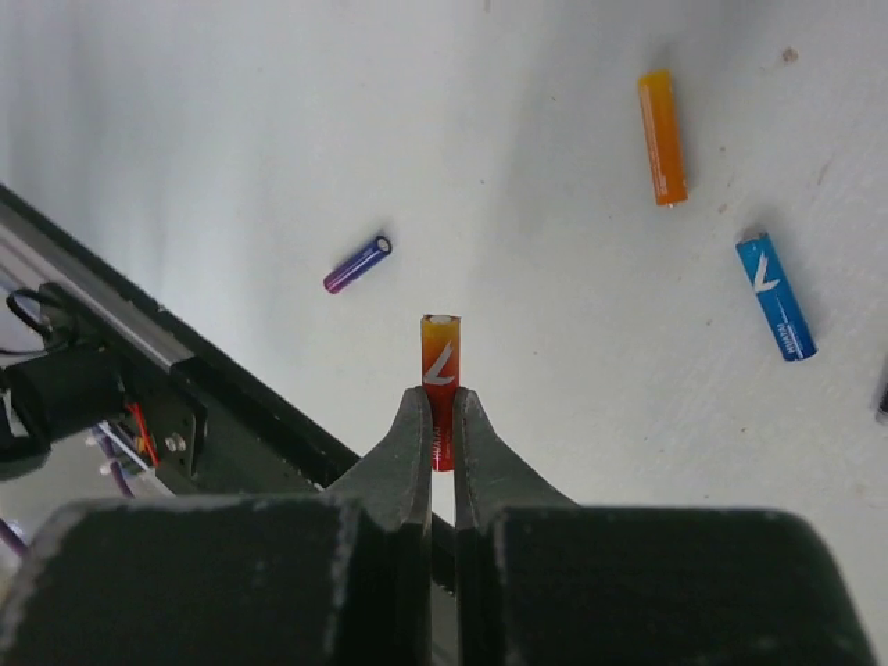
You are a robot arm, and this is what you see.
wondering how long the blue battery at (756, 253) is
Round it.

Approximately 4 centimeters.

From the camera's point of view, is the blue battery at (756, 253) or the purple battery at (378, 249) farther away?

The purple battery.

